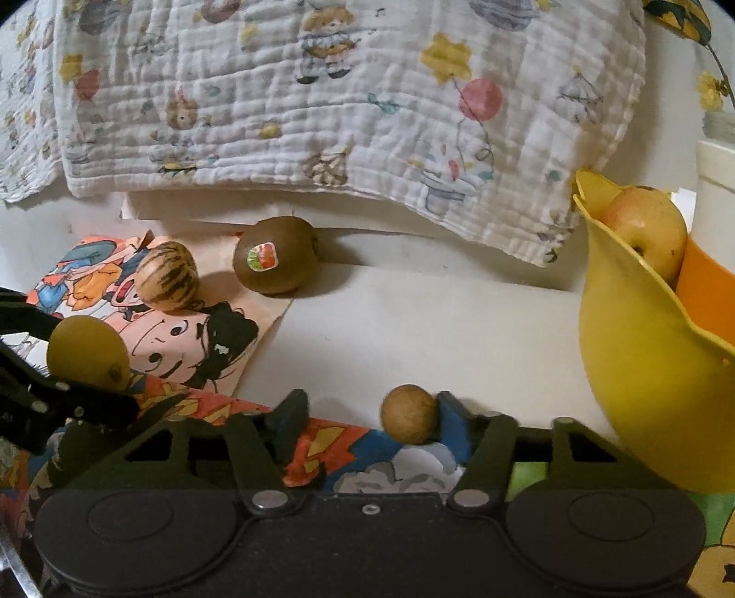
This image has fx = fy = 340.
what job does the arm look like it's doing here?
picking up small round fruit

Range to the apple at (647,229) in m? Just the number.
0.121

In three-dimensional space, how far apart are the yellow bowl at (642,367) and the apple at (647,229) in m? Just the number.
0.069

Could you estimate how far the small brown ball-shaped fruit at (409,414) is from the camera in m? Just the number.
0.141

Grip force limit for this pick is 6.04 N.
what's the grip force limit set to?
6.04 N

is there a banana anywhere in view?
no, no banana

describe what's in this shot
A black gripper faces a small brown ball-shaped item on a colorful cartoon-printed surface, with other round fruit, a yellow container and a white printed cloth around it.

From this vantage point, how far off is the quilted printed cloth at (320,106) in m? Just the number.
0.186

